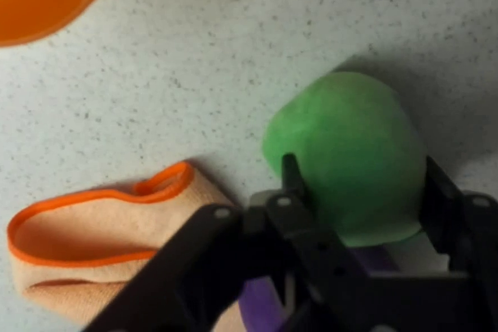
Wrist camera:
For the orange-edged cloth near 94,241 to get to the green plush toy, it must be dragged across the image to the right.
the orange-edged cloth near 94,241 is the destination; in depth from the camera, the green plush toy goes farther
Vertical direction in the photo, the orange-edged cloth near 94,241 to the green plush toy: up.
